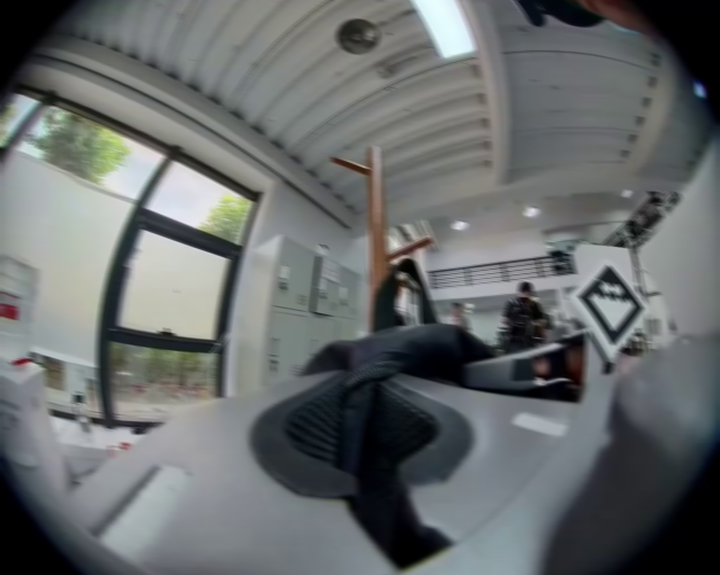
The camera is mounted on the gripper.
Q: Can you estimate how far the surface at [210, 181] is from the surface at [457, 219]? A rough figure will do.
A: roughly 778 cm
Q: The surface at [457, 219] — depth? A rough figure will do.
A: 640 cm, roughly.
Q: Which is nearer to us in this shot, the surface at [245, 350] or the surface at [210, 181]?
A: The surface at [245, 350], I think.
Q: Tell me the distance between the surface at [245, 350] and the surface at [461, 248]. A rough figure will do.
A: Straight line: 801 cm.
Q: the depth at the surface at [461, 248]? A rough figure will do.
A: About 677 cm from the camera.
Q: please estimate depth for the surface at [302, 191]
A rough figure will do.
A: Depth: 173 cm.
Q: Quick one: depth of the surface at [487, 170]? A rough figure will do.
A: Estimated at 145 cm.
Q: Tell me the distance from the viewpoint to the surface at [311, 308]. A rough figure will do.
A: Maybe 115 cm.
